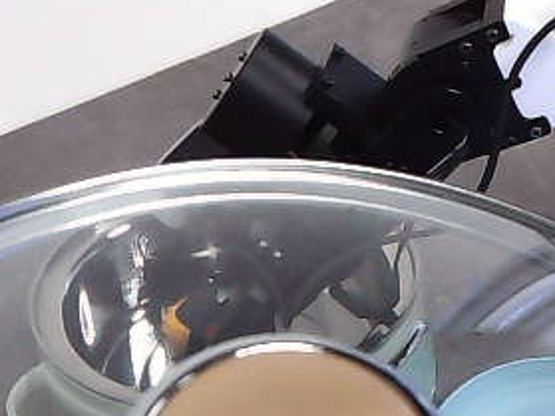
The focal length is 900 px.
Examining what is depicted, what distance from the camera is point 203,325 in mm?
201

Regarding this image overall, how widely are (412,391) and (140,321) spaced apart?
0.10 meters

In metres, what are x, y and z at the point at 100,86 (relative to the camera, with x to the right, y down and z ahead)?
(-0.197, -0.134, 1.022)

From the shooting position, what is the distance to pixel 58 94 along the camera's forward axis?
3.269ft

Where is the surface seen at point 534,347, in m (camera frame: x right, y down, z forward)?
(0.056, 0.030, 0.195)

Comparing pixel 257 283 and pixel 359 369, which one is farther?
pixel 257 283

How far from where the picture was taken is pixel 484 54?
45.0cm

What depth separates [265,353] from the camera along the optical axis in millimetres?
113

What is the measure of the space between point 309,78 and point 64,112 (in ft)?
1.84

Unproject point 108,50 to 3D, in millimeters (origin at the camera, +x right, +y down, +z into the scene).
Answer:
(-185, -171, 1007)

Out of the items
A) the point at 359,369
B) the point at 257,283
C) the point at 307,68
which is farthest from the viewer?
the point at 307,68

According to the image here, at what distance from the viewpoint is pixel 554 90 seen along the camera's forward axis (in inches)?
17.91

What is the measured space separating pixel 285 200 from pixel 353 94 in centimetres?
28.9

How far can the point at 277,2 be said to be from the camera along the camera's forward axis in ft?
3.65

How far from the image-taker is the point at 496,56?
449 millimetres

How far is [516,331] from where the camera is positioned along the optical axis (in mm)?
197

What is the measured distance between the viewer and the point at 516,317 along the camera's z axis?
0.20m

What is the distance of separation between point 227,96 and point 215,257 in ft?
0.97

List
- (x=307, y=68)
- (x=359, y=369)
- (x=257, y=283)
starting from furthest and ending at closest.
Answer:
(x=307, y=68), (x=257, y=283), (x=359, y=369)

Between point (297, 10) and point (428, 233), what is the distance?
962 mm

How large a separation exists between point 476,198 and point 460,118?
27.6 centimetres
